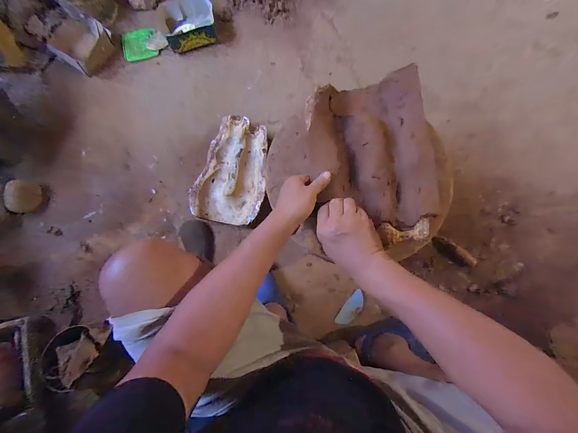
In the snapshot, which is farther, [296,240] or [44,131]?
[44,131]

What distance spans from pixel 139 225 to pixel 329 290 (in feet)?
2.195

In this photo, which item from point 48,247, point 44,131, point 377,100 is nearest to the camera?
point 377,100

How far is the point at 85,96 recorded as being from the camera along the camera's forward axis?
94.1cm

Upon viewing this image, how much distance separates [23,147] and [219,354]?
1.213 m

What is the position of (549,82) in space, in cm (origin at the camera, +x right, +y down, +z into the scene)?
(93.6, -48.1, 89.4)

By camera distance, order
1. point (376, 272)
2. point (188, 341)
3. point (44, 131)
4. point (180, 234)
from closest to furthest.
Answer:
1. point (188, 341)
2. point (376, 272)
3. point (180, 234)
4. point (44, 131)

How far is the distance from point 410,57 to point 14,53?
1465mm

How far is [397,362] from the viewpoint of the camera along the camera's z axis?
0.592m

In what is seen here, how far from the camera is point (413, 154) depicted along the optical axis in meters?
0.488

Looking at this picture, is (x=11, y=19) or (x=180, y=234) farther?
(x=11, y=19)

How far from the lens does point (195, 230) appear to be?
0.784 meters

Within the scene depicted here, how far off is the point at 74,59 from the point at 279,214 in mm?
1095

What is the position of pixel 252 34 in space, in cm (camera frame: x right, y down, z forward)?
(-14.4, -71.2, 97.4)

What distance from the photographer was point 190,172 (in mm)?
855

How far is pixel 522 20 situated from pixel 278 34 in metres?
0.906

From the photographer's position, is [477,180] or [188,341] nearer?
[188,341]

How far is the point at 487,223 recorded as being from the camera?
79.2cm

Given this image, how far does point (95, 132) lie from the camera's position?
0.913m

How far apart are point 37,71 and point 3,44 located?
11.0 cm

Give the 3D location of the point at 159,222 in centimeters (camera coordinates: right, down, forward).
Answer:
(-43.3, 2.0, 83.3)

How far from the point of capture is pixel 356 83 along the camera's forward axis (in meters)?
0.896

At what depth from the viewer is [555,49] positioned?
0.931m
